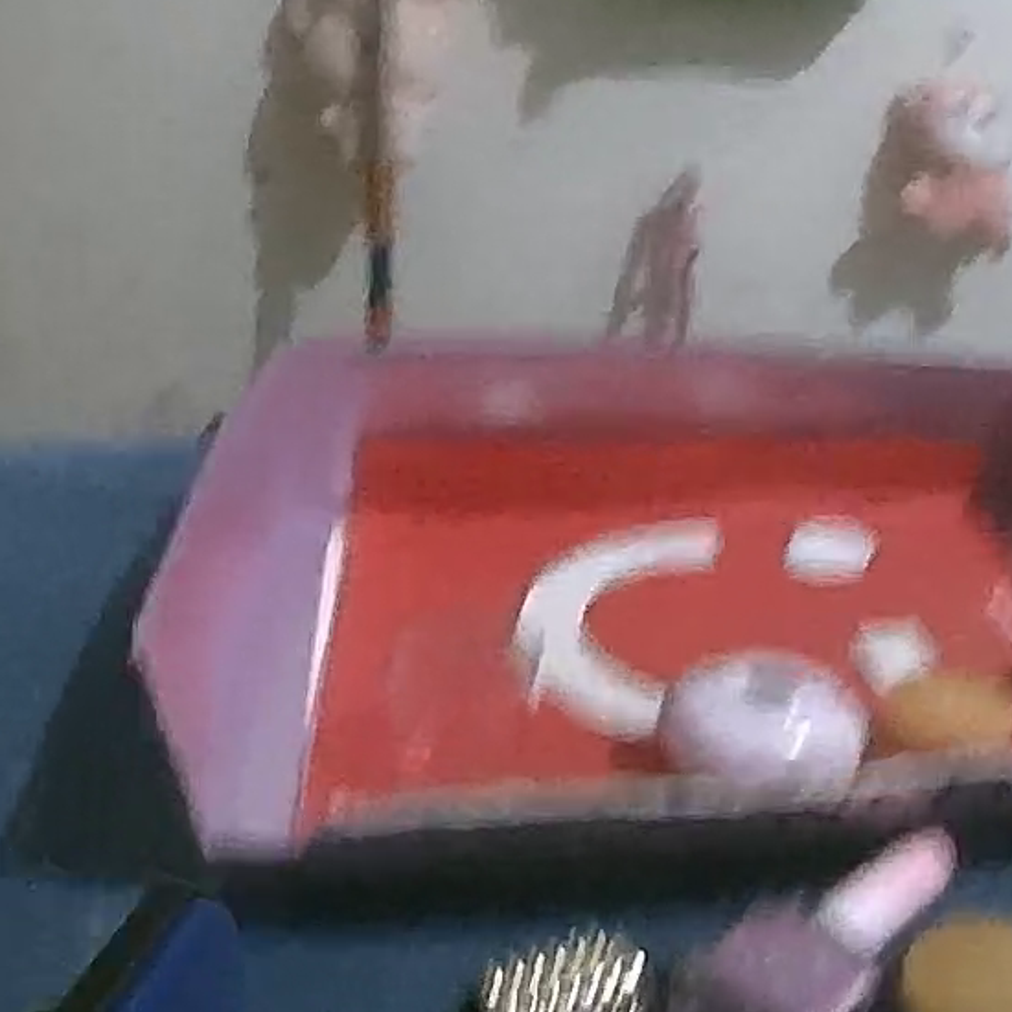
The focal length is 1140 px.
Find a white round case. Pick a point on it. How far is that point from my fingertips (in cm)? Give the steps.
Where the fingertips would meet: at (675, 876), depth: about 13.1 cm
White round case: at (762, 724), depth: about 28.0 cm
Forward = object depth - fingertip depth = 28.0 - 13.1 = 14.9 cm
Right of the fingertips: about 2.1 cm
Down from the fingertips: about 0.1 cm
Total distance = sqrt(forward^2 + right^2 + down^2) = sqrt(14.9^2 + 2.1^2 + 0.1^2) = 15.0 cm
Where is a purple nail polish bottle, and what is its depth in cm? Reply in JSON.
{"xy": [817, 954], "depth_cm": 22.0}
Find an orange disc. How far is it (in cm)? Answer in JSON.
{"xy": [950, 709], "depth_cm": 30.6}
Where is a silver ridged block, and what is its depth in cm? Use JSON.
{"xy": [563, 1003], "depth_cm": 19.8}
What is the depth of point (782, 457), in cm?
44.7
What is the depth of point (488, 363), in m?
0.419
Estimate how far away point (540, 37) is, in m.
1.275
